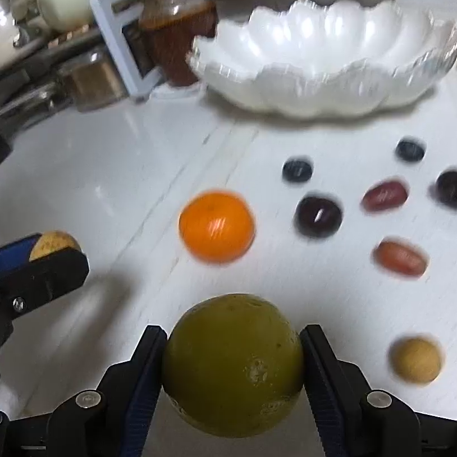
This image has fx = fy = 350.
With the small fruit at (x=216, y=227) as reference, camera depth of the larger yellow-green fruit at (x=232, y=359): closer.
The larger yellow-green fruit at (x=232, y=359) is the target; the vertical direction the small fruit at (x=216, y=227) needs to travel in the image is down.
